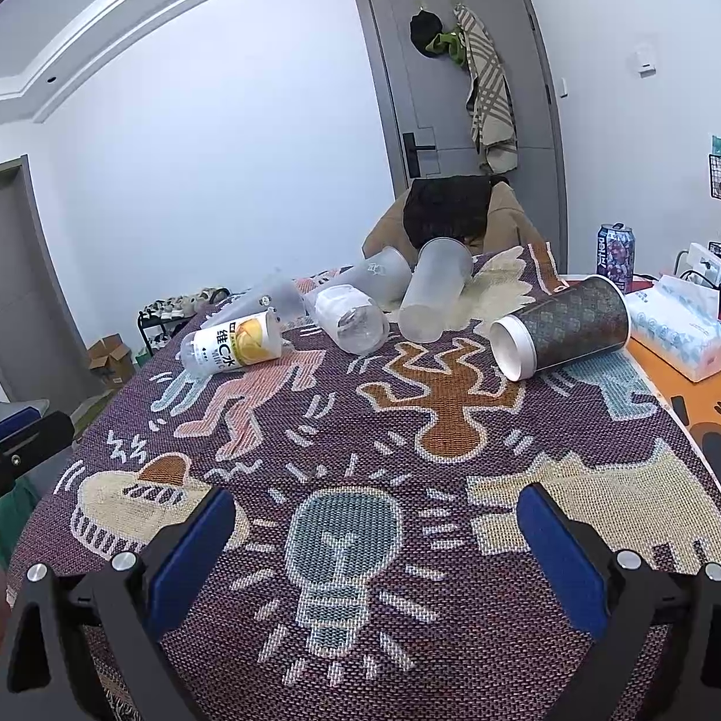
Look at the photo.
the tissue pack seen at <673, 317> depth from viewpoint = 29 cm
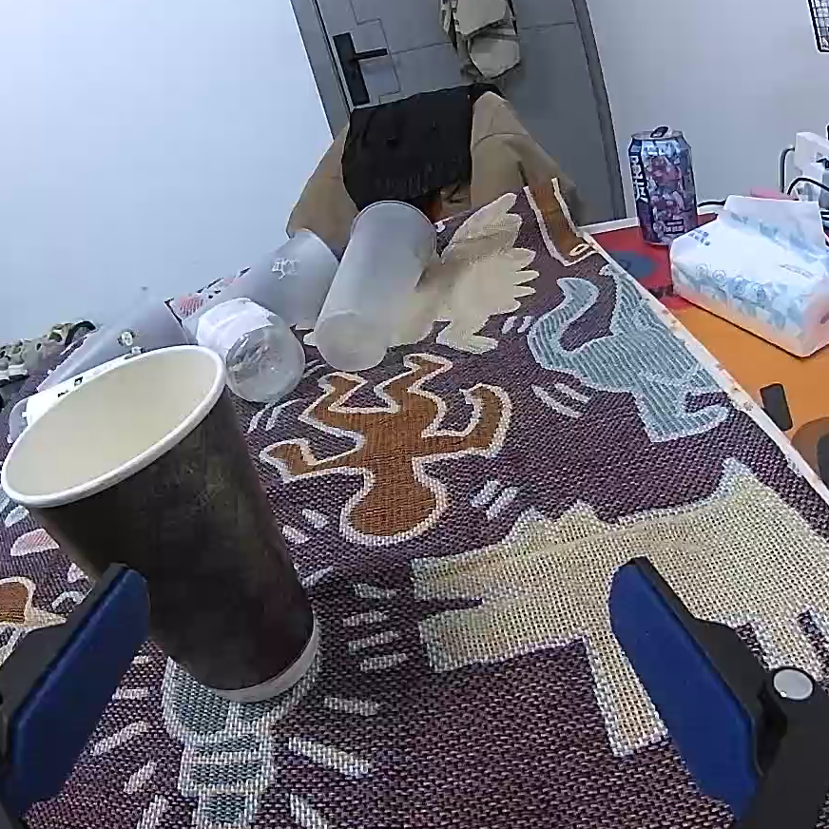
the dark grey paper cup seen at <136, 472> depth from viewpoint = 15 cm
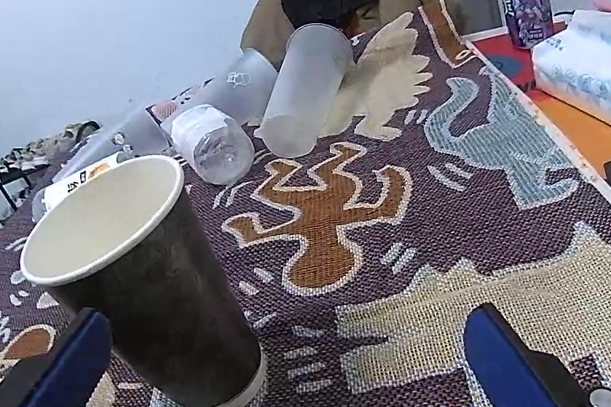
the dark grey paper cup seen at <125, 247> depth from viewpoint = 16 cm
